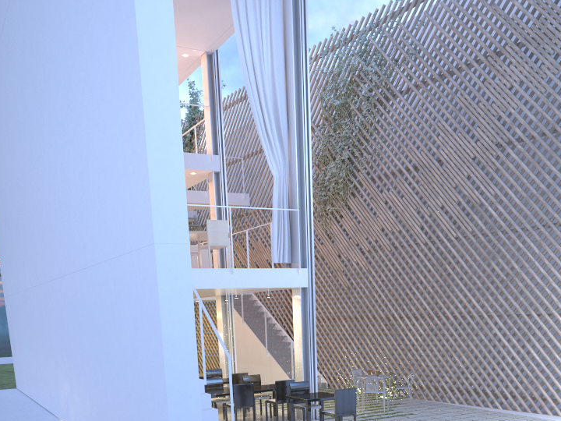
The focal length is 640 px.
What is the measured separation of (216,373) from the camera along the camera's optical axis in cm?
715

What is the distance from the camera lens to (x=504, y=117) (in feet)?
21.6

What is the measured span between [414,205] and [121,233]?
414 centimetres

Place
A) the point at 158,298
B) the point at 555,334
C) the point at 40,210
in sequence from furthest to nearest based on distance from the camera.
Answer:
the point at 40,210
the point at 555,334
the point at 158,298

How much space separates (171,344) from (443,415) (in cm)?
344

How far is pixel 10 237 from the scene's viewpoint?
8.70 meters

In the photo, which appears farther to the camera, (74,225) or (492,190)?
(492,190)

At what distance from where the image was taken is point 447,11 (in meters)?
7.32

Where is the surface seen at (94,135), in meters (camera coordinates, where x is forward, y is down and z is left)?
(4.48, -0.42, 1.15)

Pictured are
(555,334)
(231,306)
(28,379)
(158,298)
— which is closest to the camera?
(158,298)

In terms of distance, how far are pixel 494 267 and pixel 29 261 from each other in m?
4.90

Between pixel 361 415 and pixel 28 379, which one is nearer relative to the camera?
pixel 361 415

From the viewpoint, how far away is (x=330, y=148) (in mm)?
8679

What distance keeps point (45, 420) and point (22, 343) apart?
2386 mm

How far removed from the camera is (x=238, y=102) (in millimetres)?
10653

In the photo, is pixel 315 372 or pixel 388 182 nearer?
pixel 315 372

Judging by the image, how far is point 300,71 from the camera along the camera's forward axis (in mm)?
6327

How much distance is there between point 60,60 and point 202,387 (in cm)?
248

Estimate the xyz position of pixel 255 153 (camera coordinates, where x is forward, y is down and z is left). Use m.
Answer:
(10.23, -0.74, 0.36)

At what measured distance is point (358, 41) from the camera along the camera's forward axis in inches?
335

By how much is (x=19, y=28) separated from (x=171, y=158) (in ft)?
12.2

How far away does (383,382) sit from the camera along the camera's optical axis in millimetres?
6442

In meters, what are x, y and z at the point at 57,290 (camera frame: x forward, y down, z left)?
(6.06, 0.69, 2.04)
